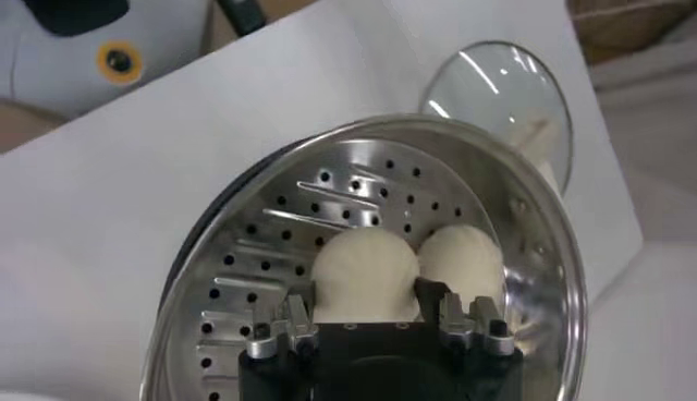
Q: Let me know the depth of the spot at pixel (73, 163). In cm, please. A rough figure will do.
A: The camera is 32 centimeters from the spot at pixel (73, 163).
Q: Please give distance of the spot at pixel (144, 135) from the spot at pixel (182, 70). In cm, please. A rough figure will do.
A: It's about 8 centimeters.
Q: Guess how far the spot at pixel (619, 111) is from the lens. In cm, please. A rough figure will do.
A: 117 centimeters or so.
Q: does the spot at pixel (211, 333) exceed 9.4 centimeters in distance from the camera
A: yes
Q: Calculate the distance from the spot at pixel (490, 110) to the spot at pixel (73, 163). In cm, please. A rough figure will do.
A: It comes to 50 centimeters.
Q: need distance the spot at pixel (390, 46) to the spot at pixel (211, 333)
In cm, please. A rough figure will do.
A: About 38 centimeters.
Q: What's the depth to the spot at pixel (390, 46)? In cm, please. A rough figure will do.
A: Estimated at 45 centimeters.
